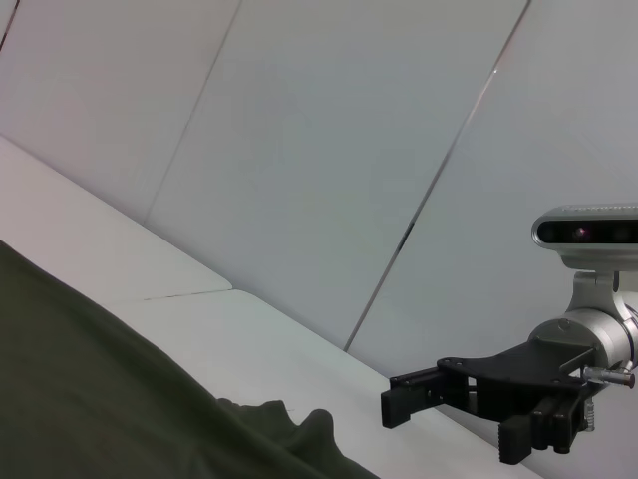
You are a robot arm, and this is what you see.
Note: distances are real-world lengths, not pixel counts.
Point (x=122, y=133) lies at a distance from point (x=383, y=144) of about 16.9 inches.
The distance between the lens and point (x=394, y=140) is 32.7 inches.
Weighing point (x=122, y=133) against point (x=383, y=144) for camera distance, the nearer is point (x=383, y=144).
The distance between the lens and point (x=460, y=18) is 31.6 inches.
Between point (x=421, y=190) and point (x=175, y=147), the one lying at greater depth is point (x=175, y=147).
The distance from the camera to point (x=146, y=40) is 37.9 inches.
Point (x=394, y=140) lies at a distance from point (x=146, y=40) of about 17.1 inches.
